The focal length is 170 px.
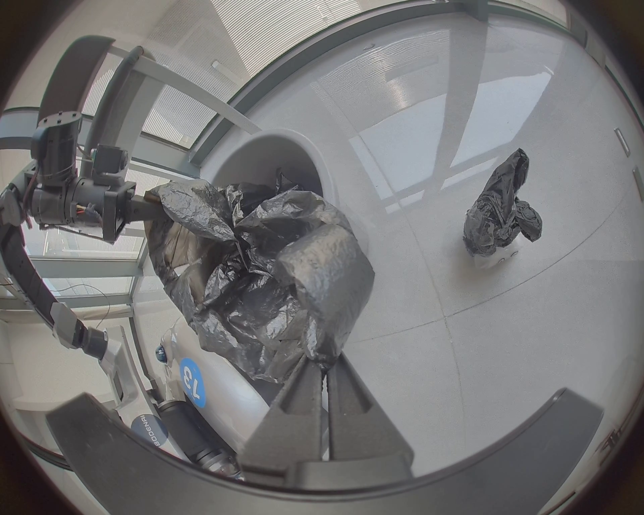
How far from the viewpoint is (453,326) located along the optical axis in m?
0.27

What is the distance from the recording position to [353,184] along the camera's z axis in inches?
14.20

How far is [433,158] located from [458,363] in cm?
41.8

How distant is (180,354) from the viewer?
0.838 feet

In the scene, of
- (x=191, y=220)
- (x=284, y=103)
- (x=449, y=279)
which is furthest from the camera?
(x=284, y=103)

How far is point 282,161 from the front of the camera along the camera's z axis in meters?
0.21

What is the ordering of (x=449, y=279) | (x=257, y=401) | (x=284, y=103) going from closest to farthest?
(x=257, y=401) → (x=449, y=279) → (x=284, y=103)

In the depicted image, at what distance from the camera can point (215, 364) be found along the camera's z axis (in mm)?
230

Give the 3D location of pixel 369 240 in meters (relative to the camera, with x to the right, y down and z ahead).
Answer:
(0.101, -0.034, 0.351)

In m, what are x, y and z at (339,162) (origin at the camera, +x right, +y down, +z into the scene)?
(0.044, -0.223, 0.375)

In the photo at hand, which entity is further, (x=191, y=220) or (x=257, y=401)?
(x=257, y=401)

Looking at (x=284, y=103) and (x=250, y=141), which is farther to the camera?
(x=284, y=103)

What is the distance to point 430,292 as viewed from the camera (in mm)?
295

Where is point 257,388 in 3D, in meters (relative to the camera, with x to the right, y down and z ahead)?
(-0.099, 0.205, 0.219)

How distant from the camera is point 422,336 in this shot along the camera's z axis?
299mm

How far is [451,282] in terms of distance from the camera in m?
0.28

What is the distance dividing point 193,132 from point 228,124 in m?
0.20

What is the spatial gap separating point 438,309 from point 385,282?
0.391ft

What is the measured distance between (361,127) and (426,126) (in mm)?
150

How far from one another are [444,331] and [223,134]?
1.01 metres

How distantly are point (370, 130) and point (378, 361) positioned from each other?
0.53 metres

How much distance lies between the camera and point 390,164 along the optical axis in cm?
32.3

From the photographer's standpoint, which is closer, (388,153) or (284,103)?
(388,153)
